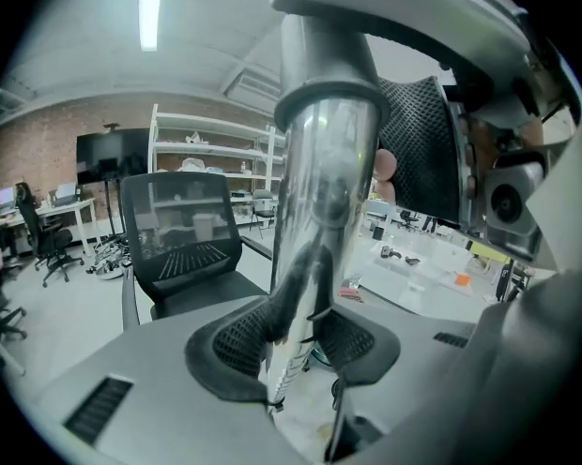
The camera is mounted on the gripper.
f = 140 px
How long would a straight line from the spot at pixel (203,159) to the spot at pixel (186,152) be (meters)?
0.36 metres
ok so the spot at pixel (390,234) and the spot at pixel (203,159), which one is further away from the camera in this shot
the spot at pixel (390,234)
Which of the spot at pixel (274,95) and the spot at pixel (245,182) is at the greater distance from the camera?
the spot at pixel (245,182)
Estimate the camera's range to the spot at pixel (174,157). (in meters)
1.97 metres
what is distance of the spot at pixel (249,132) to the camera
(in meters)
2.36 metres
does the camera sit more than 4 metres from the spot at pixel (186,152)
nope
